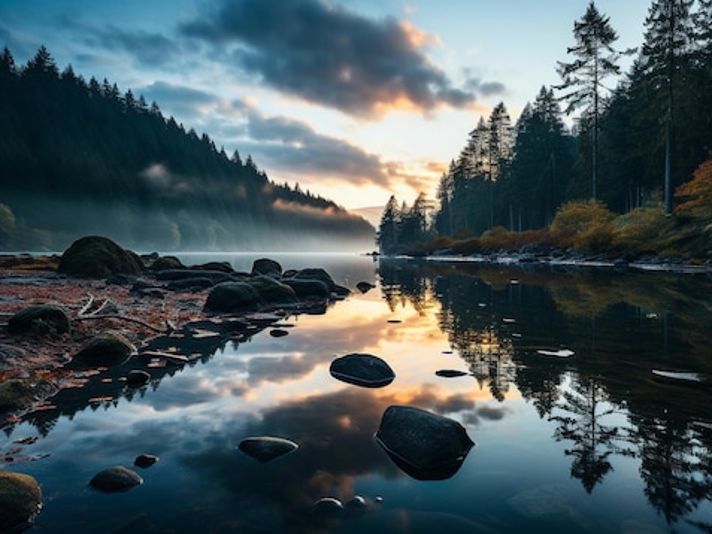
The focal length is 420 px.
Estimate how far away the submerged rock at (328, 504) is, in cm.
305.1
